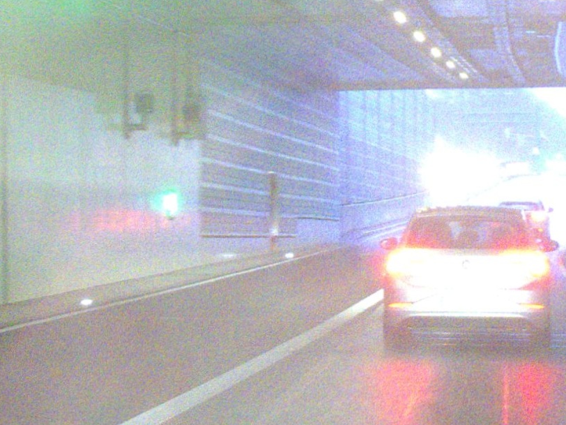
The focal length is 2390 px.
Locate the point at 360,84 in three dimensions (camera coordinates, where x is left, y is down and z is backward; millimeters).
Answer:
(-2362, -3921, -73522)

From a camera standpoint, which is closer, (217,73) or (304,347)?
(304,347)

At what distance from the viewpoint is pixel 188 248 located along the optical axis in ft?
147

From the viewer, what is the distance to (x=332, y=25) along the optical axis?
48.3 metres

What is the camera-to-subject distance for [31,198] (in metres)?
31.9

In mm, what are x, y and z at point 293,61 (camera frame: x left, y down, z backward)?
(-251, -3751, -59901)

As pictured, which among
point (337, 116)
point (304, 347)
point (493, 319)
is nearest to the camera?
point (493, 319)

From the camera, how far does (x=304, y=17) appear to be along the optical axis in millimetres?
46590

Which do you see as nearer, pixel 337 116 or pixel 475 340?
pixel 475 340

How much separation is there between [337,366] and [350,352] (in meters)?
1.83

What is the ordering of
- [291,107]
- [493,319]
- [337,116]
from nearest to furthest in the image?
[493,319], [291,107], [337,116]

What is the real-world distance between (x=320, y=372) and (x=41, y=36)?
13008 millimetres

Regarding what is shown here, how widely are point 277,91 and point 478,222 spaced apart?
34316mm

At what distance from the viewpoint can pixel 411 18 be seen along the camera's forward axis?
46766mm

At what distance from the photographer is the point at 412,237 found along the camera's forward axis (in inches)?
910

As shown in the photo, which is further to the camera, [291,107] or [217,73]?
[291,107]

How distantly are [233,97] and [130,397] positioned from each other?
32.5 m

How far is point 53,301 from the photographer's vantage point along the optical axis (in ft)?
107

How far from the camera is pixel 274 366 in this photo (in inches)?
843

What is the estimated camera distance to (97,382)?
64.1ft

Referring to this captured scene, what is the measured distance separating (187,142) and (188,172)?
554 mm

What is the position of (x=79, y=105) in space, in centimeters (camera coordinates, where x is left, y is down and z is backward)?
(296, -154, -3491)

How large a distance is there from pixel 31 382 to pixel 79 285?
51.7 ft
